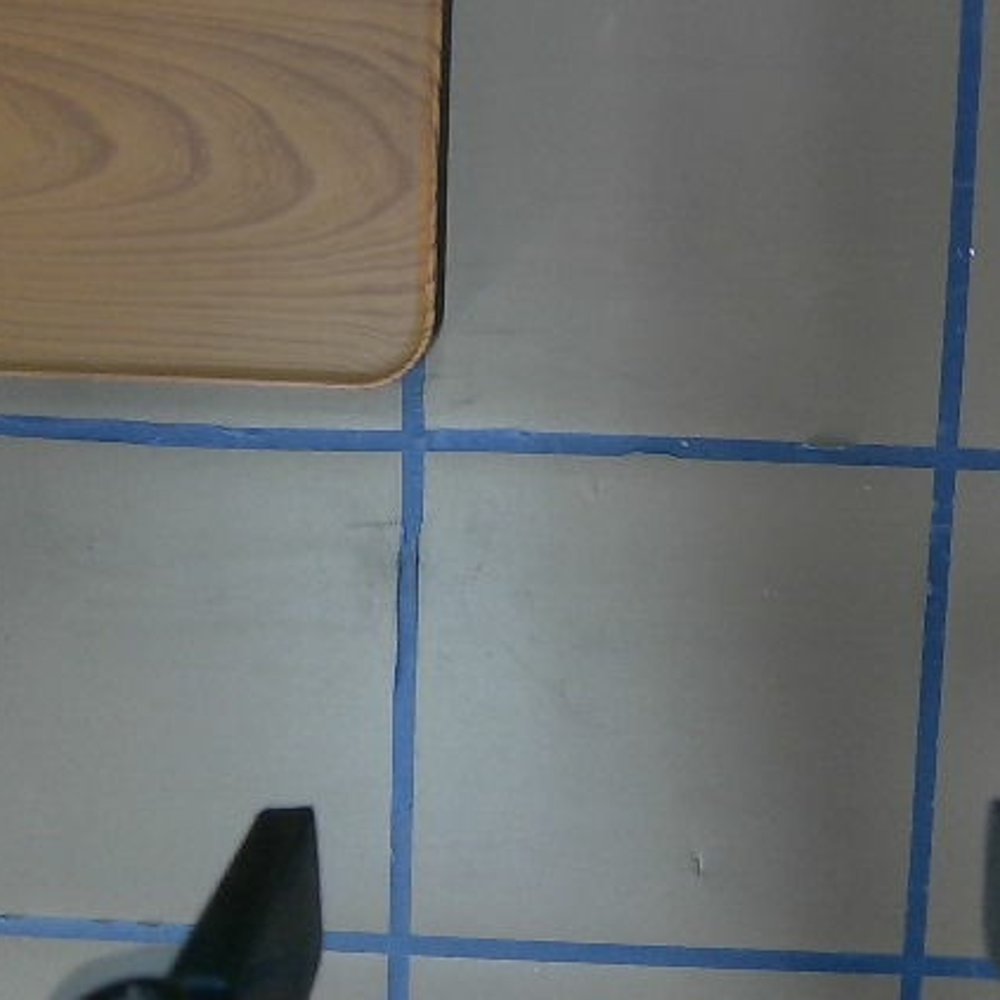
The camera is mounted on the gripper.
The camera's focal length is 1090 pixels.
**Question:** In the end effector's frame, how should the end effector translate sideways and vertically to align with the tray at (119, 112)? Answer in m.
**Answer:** 0.210 meters to the left, 0.167 meters up

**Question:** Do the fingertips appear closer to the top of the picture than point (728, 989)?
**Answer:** yes

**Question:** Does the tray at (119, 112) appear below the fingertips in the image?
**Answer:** no

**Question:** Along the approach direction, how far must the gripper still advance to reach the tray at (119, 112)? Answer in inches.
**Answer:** 13.7 inches

